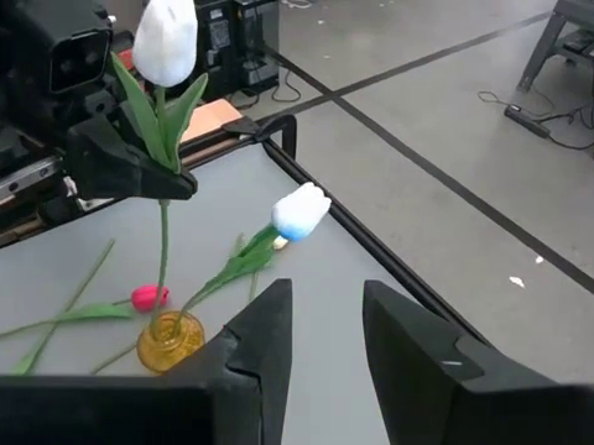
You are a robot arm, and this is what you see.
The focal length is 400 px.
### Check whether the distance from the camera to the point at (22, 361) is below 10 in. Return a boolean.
false

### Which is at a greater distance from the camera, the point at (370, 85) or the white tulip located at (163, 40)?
the point at (370, 85)

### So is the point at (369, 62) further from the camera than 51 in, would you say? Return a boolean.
true

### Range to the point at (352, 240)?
about 24.6 in

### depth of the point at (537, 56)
about 95.5 in

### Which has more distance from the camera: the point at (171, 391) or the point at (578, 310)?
the point at (578, 310)

